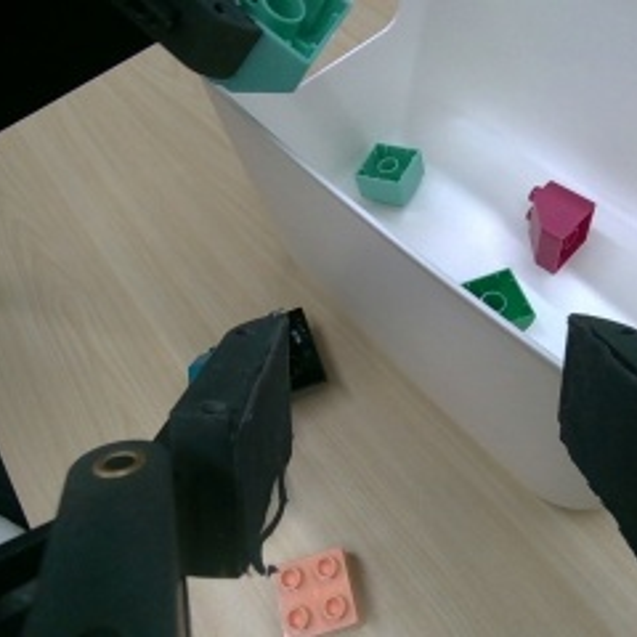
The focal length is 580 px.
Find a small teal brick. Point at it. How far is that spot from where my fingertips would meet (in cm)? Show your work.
Where the fingertips would meet: at (421, 351), depth ≈ 11.2 cm
Small teal brick: at (391, 173), depth ≈ 35.8 cm
Forward = object depth - fingertip depth = 35.8 - 11.2 = 24.6 cm
Right of the fingertips ≈ 0.1 cm
Down from the fingertips ≈ -9.6 cm
Distance = sqrt(forward^2 + right^2 + down^2) = sqrt(24.6^2 + 0.1^2 + (-9.6)^2) = 26.4 cm
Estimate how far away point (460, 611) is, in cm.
25.0
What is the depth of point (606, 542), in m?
0.257
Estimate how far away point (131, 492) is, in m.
0.064
